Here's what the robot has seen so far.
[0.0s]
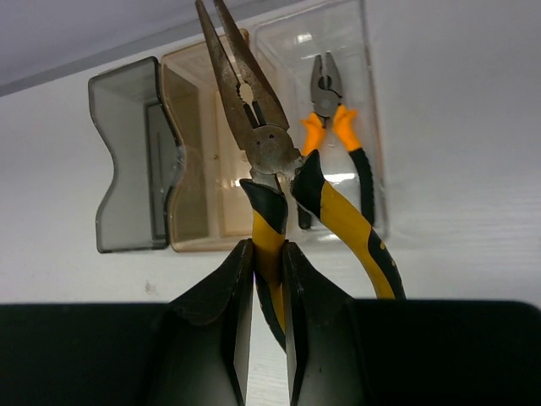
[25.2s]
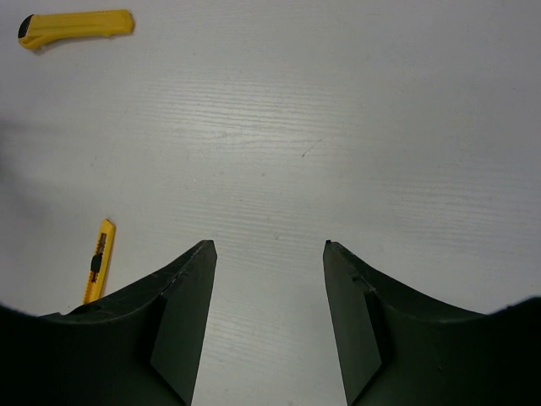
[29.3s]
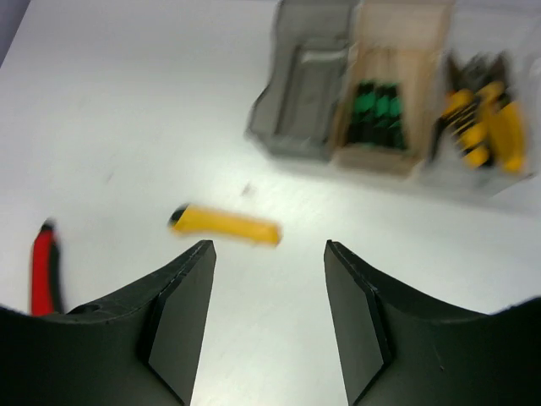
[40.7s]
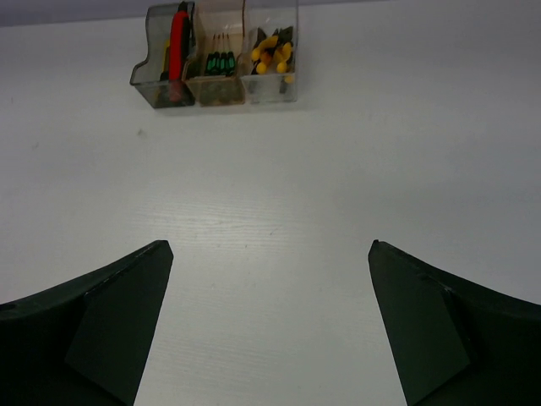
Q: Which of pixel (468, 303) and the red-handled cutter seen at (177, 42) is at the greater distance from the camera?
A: the red-handled cutter seen at (177, 42)
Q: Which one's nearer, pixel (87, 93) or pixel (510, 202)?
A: pixel (510, 202)
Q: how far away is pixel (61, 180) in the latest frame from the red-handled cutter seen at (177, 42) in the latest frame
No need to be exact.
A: 28cm
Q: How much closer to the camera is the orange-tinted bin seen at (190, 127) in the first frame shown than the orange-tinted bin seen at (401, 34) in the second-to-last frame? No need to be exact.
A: 5cm
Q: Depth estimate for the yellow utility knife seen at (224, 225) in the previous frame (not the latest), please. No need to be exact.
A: 36cm
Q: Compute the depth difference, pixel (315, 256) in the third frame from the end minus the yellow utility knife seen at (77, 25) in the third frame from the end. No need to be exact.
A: -6cm
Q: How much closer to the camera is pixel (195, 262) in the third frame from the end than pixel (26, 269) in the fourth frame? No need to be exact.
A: 36cm
